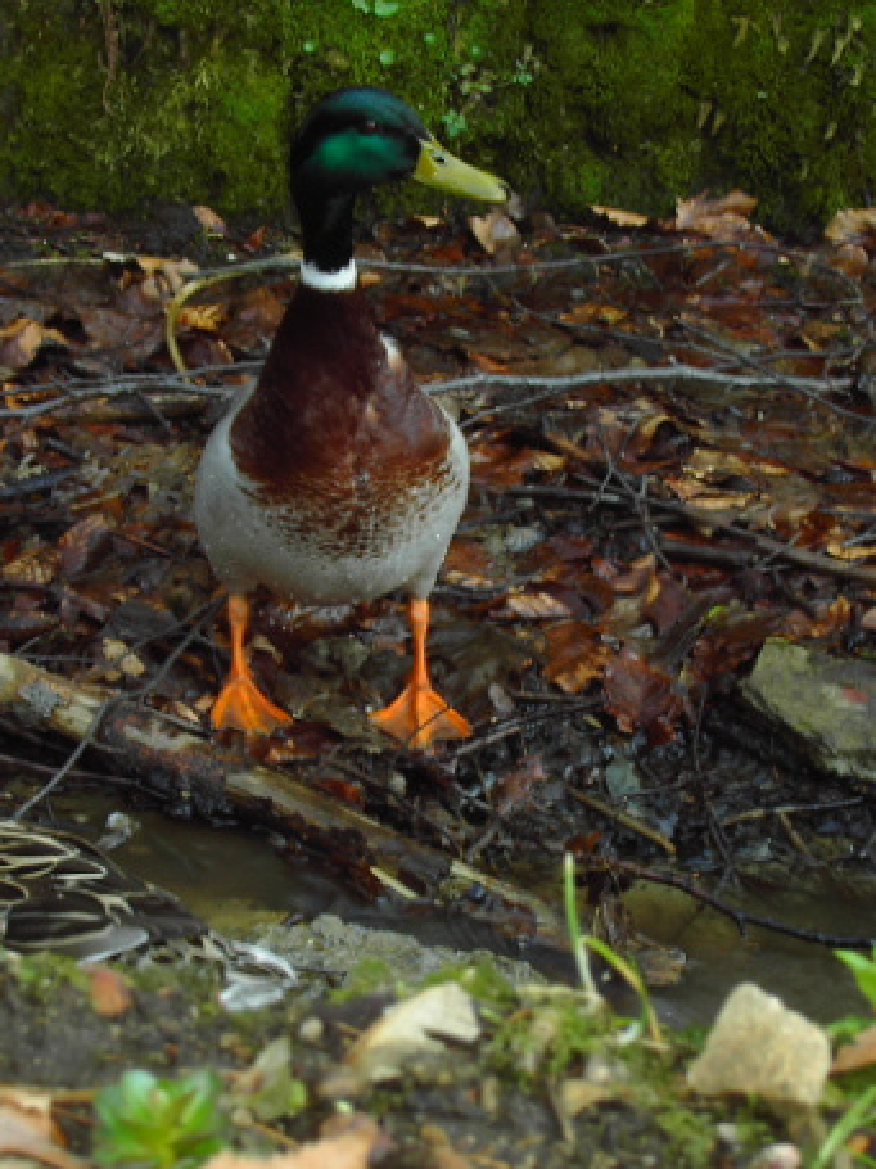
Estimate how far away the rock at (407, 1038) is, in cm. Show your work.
Edges: (350, 1060), (475, 1005)
Actual size ≈ 13.8 cm
Size in pixels = √((475 − 350)² + (1060 − 1005)²) = 137 px
Focal length ≈ 1400 px
Distance = focal length × actual size / size in pixels = 1400 × 13.8 / 137 = 141.0 cm
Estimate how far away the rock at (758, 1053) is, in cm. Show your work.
Edges: (708, 1032), (824, 1095)
Actual size ≈ 12.8 cm
Size in pixels = √((824 − 708)² + (1095 − 1032)²) = 132 px
Distance = focal length × actual size / size in pixels = 1400 × 12.8 / 132 = 135.8 cm
